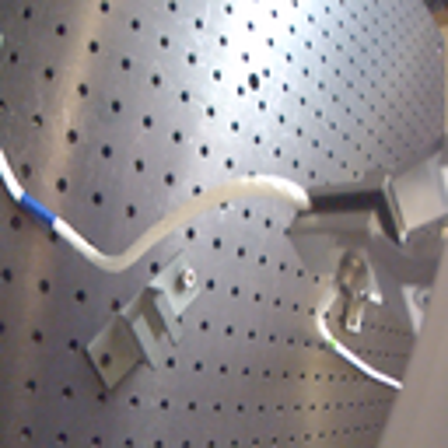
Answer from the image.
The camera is 24 centimeters above the work surface.
